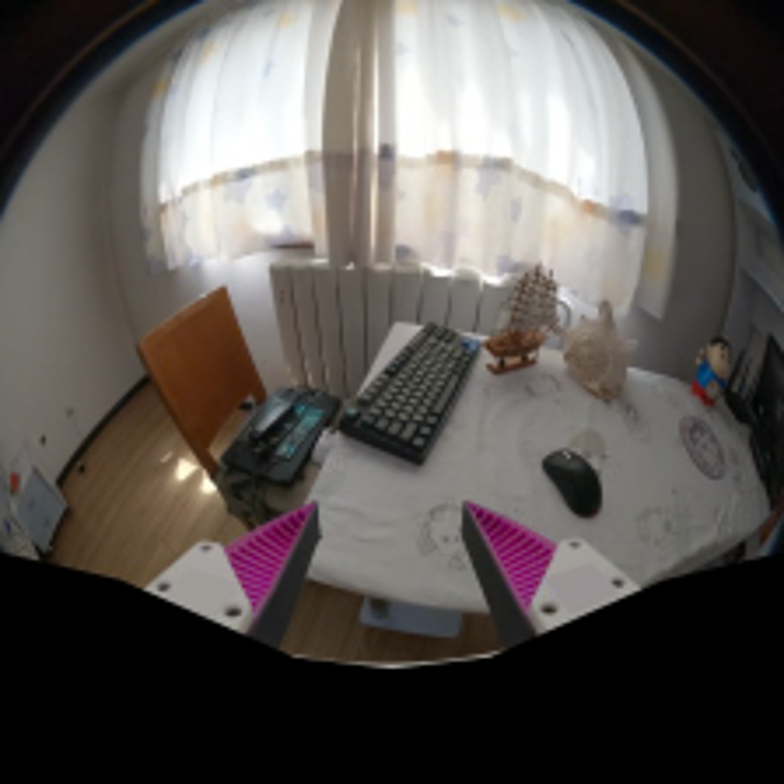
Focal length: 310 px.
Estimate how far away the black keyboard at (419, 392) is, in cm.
51.9
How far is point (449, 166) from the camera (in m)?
0.621
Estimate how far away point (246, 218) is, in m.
0.846
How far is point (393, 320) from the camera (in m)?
0.948
